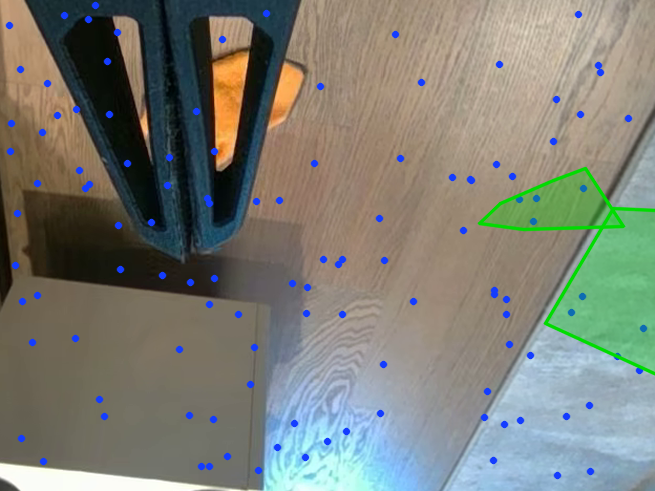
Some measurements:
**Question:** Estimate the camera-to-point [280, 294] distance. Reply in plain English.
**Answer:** Looks like 114.2 centimetres.

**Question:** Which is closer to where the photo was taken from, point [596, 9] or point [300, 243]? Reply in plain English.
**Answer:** Looks like point [596, 9].

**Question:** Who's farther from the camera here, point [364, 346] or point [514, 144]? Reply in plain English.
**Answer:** Point [364, 346] is the farther one.

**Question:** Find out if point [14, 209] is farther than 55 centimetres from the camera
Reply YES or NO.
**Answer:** YES.

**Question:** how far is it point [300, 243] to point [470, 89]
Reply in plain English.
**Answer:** ~34.9 centimetres

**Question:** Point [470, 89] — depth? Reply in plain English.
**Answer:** It's roughly 90.4 centimetres from the lens.

